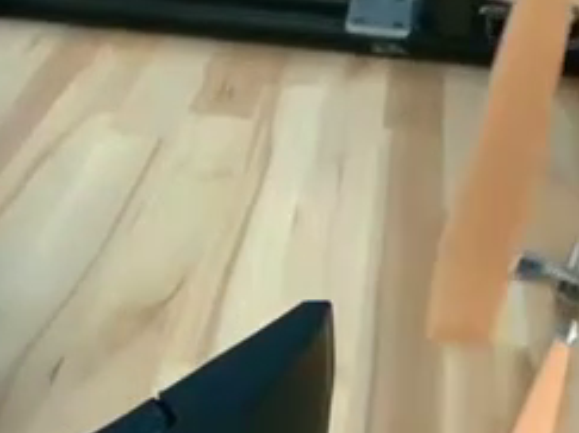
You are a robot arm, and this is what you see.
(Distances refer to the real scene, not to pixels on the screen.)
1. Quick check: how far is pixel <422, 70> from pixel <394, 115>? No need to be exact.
0.07 metres.
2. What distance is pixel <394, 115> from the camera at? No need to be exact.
0.54 metres.
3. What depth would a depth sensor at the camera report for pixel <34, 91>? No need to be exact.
0.55 metres.
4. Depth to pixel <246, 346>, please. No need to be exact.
0.09 metres.
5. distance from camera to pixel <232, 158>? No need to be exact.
0.50 metres.
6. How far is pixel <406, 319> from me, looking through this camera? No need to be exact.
0.39 metres.
